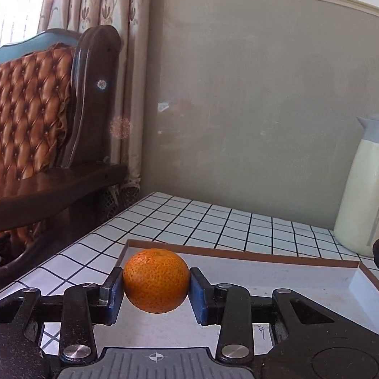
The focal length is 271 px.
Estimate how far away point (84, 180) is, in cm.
48.6
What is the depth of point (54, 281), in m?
0.300
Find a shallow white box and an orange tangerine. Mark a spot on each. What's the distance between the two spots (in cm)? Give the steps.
Shallow white box: pixel (301, 277), depth ≈ 31.2 cm
Orange tangerine: pixel (156, 280), depth ≈ 12.4 cm
Offset in the image plane ≈ 19.9 cm
Depth offset = 31.2 − 12.4 = 18.8 cm
Straight-line distance = √(offset in the image plane² + depth offset²) = √(19.9² + 18.8²) = 27.4 cm
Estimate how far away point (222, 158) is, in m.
0.618
